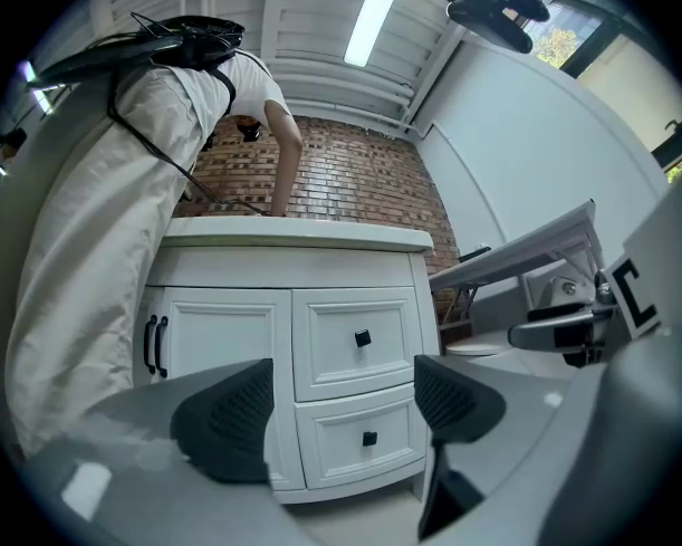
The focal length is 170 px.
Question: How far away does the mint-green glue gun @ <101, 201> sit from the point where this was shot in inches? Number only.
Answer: No mint-green glue gun visible

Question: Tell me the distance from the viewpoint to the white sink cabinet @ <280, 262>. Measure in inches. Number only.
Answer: 13.7

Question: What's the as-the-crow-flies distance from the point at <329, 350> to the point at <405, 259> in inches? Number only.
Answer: 11.3

